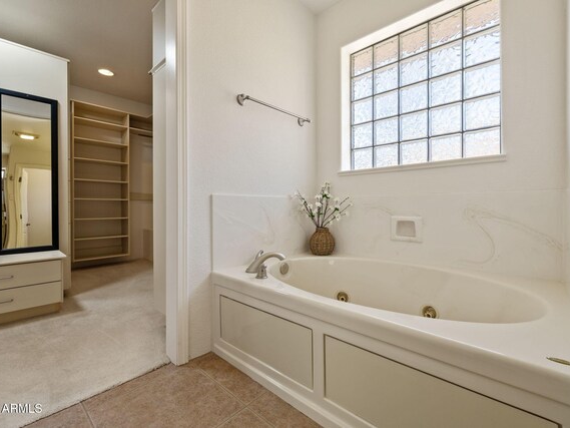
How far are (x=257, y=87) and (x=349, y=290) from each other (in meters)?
1.55

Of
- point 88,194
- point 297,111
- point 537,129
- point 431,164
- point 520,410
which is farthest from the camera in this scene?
point 88,194

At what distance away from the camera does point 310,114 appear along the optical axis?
7.25 feet

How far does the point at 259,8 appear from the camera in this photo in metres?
1.84

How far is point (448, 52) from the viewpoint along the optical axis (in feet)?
5.58

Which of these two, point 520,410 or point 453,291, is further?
point 453,291

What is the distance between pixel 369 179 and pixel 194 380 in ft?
5.41

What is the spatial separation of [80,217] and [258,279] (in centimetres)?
370

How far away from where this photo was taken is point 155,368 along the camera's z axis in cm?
138

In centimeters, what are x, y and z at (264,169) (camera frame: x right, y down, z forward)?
(-14, -32, 186)

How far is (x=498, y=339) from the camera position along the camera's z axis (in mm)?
684

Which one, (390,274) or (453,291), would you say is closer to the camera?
(453,291)

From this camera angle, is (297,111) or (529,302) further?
(297,111)

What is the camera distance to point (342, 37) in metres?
2.09

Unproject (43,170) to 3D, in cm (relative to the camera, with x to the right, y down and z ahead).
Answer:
(-234, -42, 255)

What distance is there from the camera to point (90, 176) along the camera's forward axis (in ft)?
12.7

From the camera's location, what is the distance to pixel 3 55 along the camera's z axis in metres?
2.37

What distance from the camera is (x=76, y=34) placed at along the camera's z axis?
2.57 m

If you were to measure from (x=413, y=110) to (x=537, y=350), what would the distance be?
1.65 m

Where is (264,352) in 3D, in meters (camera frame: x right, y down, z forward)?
(-0.10, 0.67, 1.25)

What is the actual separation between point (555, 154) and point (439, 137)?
606mm

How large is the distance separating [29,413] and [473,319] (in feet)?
6.63

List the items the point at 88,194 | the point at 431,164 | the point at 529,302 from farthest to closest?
the point at 88,194
the point at 431,164
the point at 529,302
